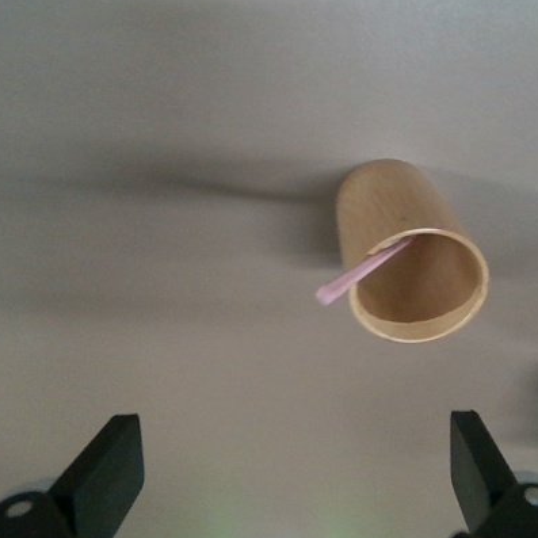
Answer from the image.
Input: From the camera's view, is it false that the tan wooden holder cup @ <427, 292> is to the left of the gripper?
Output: yes
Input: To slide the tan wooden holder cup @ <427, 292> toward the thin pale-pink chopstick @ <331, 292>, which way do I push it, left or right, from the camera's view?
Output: left
